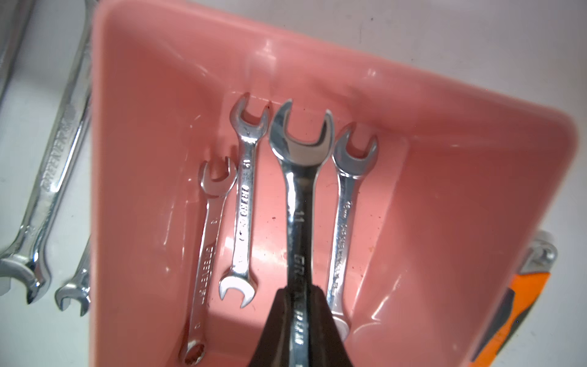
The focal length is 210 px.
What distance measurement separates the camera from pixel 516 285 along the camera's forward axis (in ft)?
0.544

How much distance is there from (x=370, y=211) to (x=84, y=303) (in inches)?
9.97

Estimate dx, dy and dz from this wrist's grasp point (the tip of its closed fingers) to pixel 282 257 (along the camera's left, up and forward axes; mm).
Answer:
(9, -5, 72)

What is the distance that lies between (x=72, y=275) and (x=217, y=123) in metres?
0.174

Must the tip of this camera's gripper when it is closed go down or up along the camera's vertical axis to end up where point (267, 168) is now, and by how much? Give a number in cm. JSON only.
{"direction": "up", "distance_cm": 6.0}

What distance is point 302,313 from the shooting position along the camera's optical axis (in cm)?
7.8

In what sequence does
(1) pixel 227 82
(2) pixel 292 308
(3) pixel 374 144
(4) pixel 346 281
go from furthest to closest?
1. (4) pixel 346 281
2. (3) pixel 374 144
3. (1) pixel 227 82
4. (2) pixel 292 308

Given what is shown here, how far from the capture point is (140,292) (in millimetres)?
115

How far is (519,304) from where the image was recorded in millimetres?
168

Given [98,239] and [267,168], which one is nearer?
[98,239]

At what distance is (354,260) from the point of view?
0.171 m

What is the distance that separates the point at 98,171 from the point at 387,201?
16.7cm

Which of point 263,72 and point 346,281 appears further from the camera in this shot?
point 346,281

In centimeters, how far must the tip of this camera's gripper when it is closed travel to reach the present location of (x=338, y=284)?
8.7

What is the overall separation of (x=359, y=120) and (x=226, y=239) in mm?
130

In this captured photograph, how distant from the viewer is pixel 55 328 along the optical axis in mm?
183

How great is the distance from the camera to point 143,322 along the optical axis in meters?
0.123

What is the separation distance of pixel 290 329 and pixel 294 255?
0.023m

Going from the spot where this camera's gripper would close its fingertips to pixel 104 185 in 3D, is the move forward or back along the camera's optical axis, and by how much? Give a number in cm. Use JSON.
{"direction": "back", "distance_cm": 1.8}

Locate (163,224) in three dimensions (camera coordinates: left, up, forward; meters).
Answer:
(0.076, -0.023, 0.121)

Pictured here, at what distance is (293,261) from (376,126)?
0.107m

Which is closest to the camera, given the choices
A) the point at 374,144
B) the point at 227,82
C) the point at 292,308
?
the point at 292,308

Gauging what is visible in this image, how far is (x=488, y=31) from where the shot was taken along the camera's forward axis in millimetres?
140

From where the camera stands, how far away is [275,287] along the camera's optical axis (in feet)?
0.572

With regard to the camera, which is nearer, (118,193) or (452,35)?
(118,193)

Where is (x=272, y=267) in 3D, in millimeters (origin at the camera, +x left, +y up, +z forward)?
(17, -65, 170)

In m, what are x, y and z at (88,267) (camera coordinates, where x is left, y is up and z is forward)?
(0.169, -0.065, 0.169)
